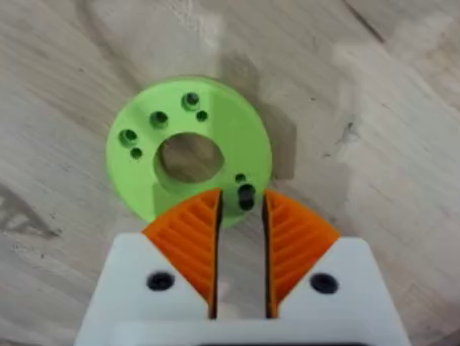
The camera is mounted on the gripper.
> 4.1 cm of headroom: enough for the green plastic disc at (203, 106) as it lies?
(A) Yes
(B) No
B
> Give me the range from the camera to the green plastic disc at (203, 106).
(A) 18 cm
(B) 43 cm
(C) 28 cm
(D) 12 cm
A
